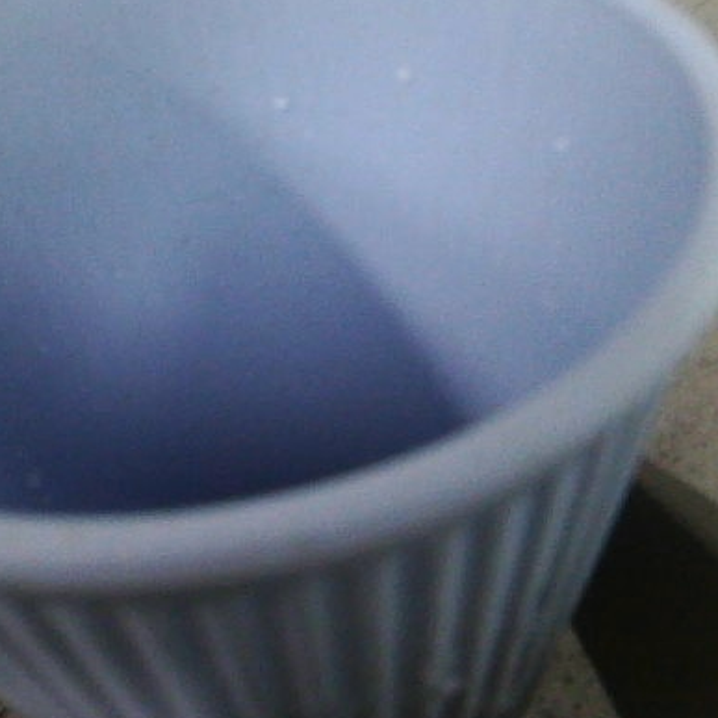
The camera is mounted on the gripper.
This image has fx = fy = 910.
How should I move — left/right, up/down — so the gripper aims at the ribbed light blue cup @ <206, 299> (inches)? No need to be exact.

0 in left and 1 in up

